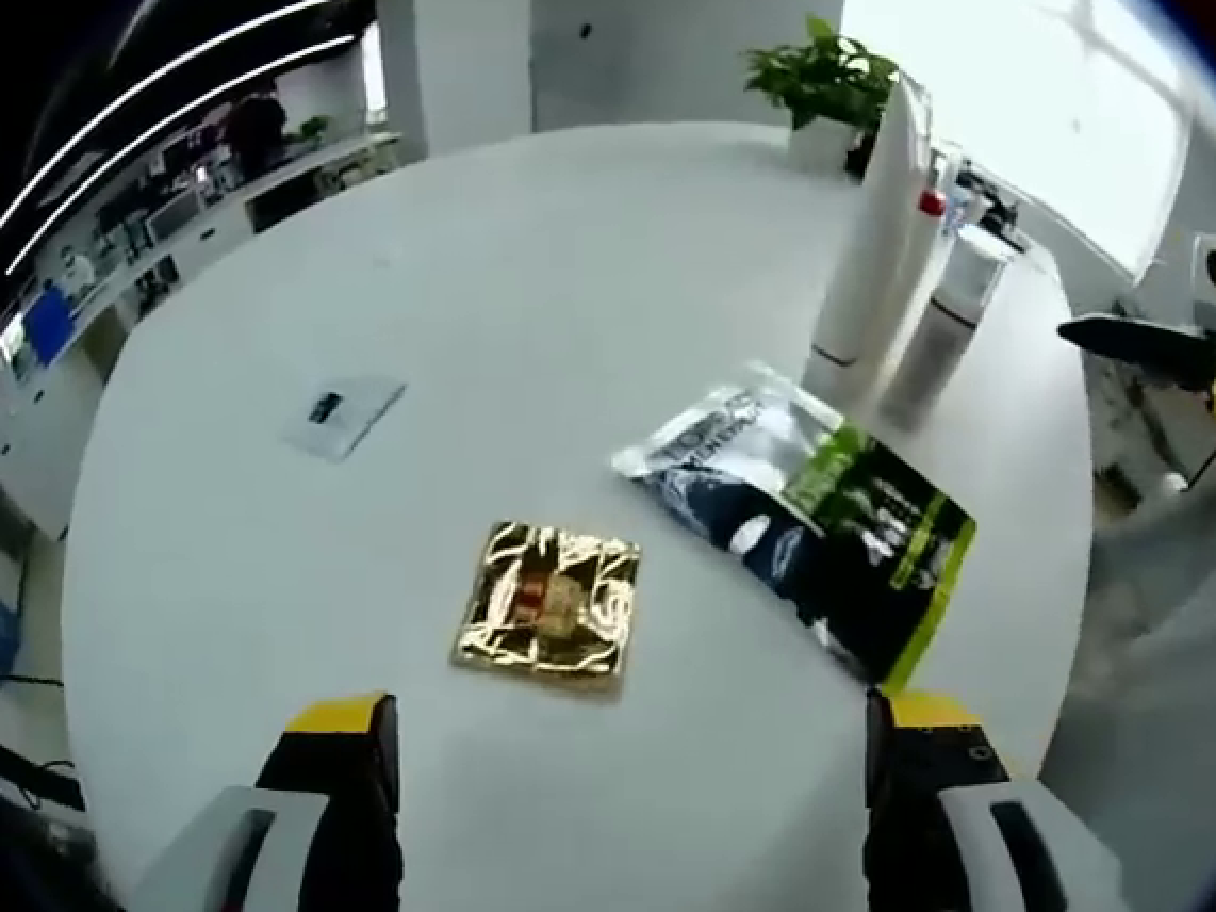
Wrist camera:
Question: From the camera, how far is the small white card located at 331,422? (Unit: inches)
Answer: 9

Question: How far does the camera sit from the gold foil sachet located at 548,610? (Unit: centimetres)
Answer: 16

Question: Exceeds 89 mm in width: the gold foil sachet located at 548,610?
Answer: No

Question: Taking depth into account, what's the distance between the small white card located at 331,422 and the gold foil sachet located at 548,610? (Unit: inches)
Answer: 7

